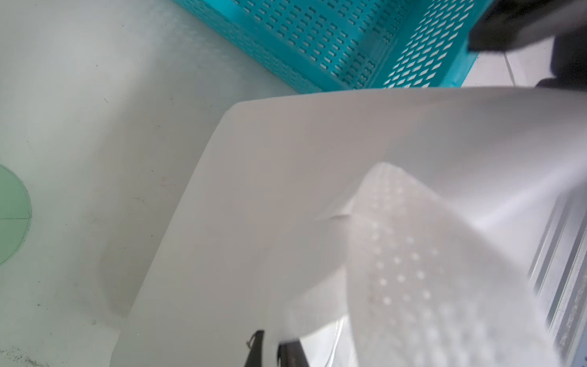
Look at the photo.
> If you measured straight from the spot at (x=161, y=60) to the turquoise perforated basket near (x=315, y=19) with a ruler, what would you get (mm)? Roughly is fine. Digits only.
181
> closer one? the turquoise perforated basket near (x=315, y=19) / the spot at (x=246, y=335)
spot at (x=246, y=335)
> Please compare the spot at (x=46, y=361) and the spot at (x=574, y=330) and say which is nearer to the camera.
spot at (x=46, y=361)
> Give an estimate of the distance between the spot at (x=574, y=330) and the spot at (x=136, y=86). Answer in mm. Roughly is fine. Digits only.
581
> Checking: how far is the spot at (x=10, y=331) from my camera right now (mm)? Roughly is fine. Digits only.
237
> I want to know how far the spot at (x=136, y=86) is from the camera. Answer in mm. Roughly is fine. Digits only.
281
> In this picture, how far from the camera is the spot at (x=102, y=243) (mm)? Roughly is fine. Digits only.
259
